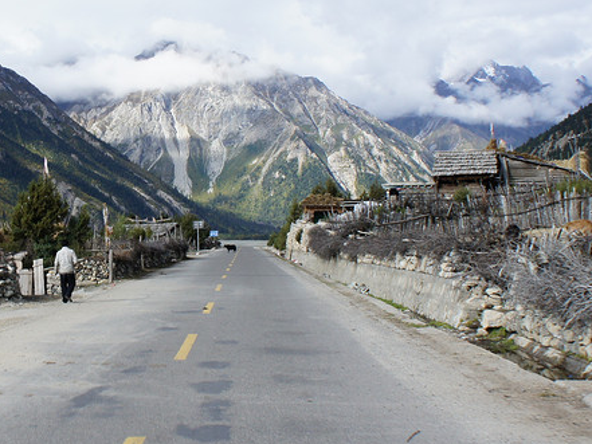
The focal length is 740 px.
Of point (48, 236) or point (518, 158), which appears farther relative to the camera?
point (518, 158)

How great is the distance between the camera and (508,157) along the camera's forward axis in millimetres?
47784

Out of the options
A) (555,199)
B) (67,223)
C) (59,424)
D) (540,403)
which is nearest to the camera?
(59,424)

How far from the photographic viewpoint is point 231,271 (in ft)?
133

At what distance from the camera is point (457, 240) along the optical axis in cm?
1667

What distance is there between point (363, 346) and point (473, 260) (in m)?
4.41

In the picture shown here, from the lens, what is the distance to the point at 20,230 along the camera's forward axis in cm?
3212

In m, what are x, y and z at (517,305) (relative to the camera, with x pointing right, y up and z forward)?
(3.33, -1.28, 12.82)

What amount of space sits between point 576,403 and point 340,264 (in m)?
25.0

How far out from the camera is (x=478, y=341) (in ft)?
42.8

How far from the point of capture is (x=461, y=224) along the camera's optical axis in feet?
60.4

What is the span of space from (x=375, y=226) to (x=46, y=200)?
47.3 ft

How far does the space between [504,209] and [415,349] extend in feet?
29.8

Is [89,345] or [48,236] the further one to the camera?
[48,236]

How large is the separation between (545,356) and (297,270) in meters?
34.3

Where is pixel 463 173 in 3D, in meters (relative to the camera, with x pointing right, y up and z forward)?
(9.07, 2.80, 45.04)

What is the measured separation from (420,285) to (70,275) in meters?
9.37

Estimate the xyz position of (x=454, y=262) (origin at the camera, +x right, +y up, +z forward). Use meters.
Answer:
(3.07, -0.79, 16.28)

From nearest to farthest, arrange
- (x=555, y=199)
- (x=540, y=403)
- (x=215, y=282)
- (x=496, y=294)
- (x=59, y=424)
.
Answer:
(x=59, y=424) → (x=540, y=403) → (x=496, y=294) → (x=555, y=199) → (x=215, y=282)

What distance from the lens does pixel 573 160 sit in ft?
150

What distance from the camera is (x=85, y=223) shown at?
38419 millimetres

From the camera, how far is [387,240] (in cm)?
2457

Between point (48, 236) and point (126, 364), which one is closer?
point (126, 364)
